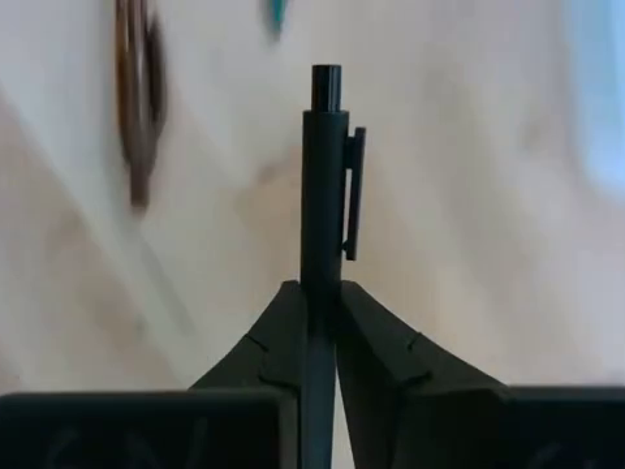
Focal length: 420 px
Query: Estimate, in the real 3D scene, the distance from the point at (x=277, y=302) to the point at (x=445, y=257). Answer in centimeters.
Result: 7.8cm
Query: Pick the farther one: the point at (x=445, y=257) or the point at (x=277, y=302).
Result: The point at (x=445, y=257)
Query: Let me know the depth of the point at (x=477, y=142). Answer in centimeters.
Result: 14.7cm
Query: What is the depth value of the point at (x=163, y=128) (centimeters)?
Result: 13.3cm
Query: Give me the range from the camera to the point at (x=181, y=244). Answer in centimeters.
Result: 13.6cm
